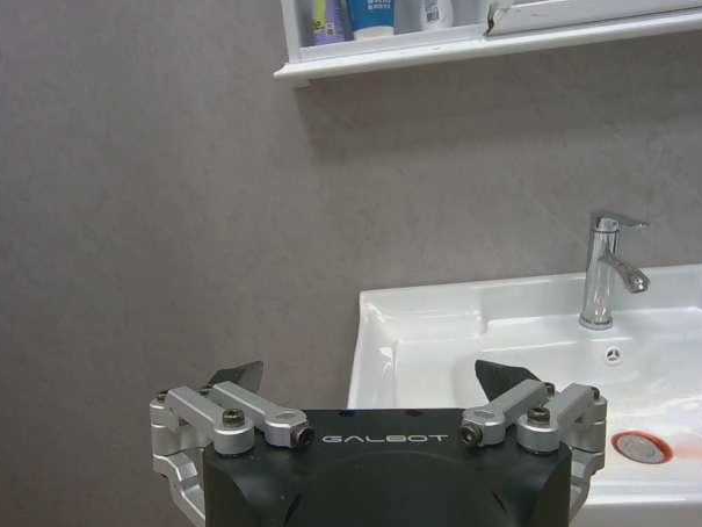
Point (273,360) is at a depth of 914mm.
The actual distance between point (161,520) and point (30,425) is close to 371mm.
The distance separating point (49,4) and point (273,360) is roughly 737mm.
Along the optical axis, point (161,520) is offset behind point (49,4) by 312mm.
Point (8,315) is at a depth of 935mm.
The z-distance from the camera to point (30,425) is 1013mm.
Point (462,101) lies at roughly 749mm from the camera.
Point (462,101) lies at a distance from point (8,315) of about 987mm.
